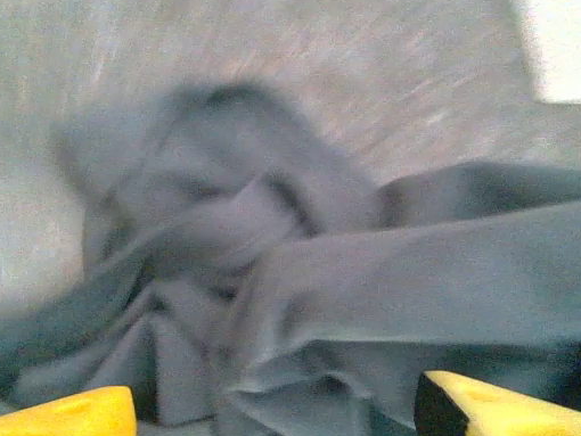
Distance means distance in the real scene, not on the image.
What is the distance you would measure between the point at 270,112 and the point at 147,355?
0.605 feet

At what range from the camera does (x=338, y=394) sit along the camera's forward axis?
15.0cm

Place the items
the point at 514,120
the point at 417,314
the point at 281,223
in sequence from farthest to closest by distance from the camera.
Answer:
the point at 514,120
the point at 281,223
the point at 417,314

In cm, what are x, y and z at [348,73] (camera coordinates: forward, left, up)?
(36.0, -4.5, 11.4)

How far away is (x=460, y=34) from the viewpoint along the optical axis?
1.505ft

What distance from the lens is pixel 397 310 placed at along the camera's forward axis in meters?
0.125

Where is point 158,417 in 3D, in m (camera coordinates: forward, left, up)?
(0.174, 0.053, -0.080)

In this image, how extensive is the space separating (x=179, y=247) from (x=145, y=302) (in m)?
0.028

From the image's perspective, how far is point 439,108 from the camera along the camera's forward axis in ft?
1.366

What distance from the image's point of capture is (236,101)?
0.947 feet

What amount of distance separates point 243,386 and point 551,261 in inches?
3.80

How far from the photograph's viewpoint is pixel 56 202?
0.224 metres

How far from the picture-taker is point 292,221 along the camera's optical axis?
22.2cm

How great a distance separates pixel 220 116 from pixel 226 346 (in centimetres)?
16.8

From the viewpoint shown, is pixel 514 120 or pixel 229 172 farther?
pixel 514 120

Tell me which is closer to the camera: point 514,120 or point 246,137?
point 246,137

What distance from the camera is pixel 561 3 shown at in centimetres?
47.8

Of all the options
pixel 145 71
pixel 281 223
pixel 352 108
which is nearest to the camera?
pixel 281 223

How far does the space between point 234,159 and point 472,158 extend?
0.251 m

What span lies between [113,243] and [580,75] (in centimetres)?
48.6

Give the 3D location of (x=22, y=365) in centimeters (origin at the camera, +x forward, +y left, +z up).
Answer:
(18.4, 11.5, -6.4)

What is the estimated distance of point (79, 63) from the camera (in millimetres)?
245

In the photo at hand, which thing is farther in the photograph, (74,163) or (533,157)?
(533,157)
